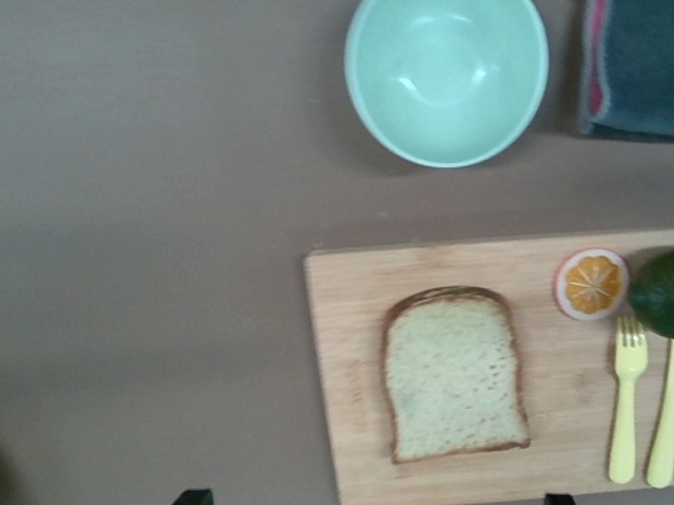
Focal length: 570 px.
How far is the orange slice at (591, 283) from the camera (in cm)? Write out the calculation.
Actual span: about 5.7 cm
Endpoints: (591, 249), (591, 320)
Apparent span = 320 - 249 = 71 px
Distance = focal length * actual span / apparent span = 570 * 5.7 / 71 = 45.8 cm
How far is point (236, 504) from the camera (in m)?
0.51
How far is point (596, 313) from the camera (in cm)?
43.8
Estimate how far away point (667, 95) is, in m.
0.37
